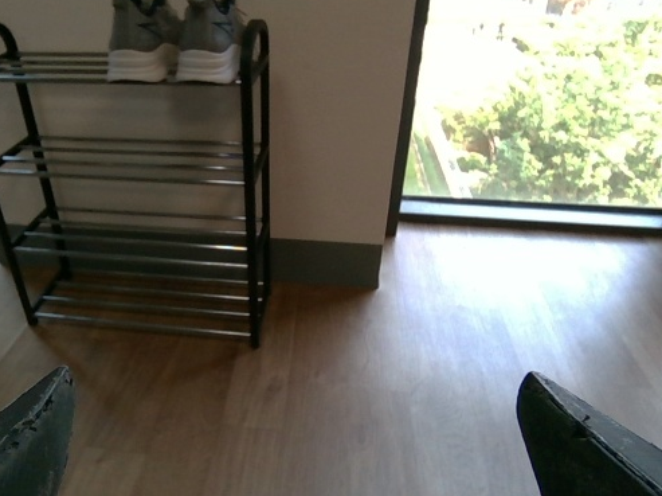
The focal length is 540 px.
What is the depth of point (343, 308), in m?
1.09
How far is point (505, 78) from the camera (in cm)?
120.0
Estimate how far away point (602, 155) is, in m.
1.25
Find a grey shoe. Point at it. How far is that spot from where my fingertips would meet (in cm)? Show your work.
Where the fingertips would meet: at (294, 386), depth ≈ 10.0 cm
Grey shoe: at (147, 24), depth ≈ 78.8 cm
Forward = object depth − fingertip depth = 78.8 − 10.0 = 68.8 cm
Right of the fingertips ≈ -16.5 cm
Down from the fingertips ≈ -37.9 cm
Distance = √(forward² + right² + down²) = √(68.8² + (-16.5)² + (-37.9)²) = 80.3 cm
